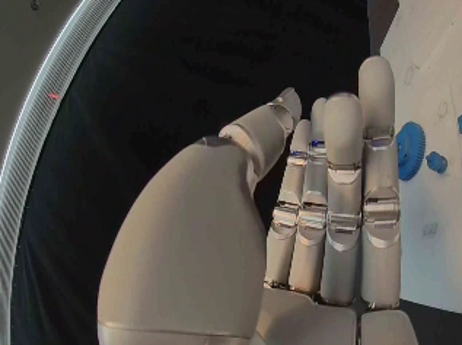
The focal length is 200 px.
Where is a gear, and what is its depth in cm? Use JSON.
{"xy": [410, 150], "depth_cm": 18.8}
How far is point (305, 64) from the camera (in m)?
0.672
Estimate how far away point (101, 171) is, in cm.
74.3
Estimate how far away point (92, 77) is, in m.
0.947
